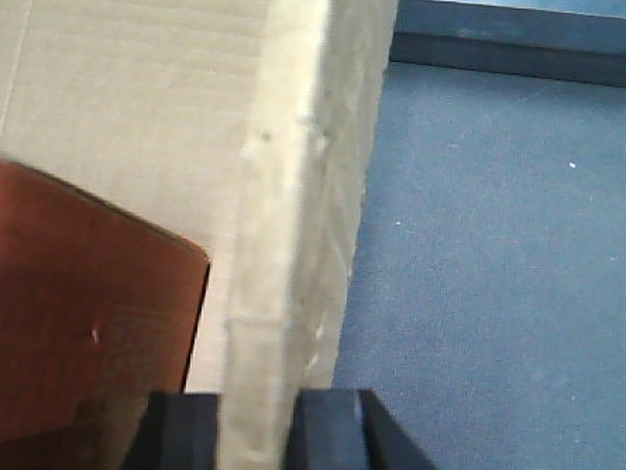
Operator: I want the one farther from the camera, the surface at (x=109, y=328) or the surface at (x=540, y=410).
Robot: the surface at (x=540, y=410)
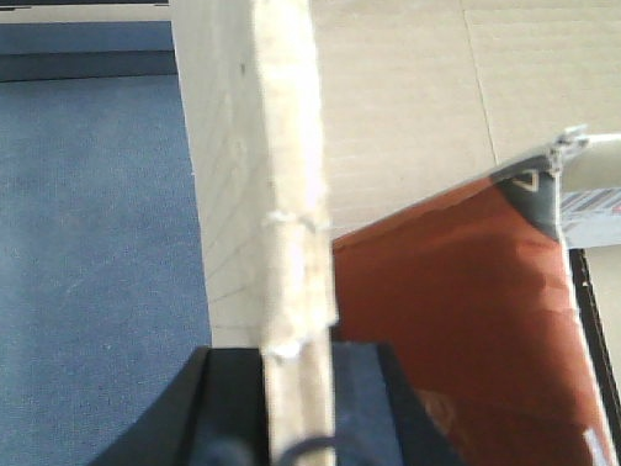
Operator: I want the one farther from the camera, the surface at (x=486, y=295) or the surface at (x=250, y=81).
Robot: the surface at (x=486, y=295)
